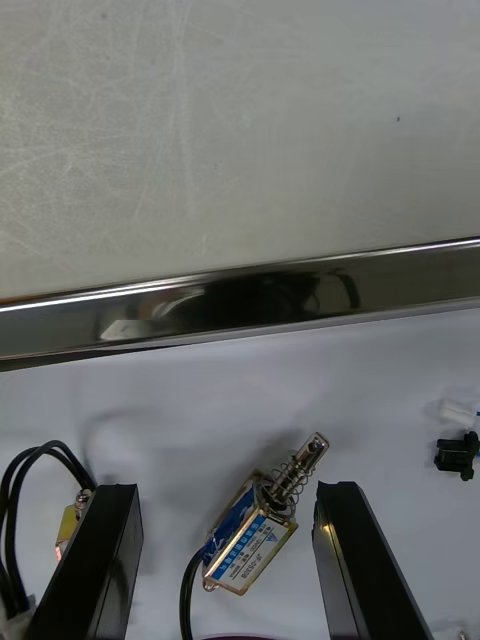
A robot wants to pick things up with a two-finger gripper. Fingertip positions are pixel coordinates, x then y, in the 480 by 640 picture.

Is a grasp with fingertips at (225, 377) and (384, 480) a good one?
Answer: No

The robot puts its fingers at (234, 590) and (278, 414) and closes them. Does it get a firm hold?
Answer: Yes

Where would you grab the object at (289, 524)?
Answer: [[209, 474], [309, 533]]

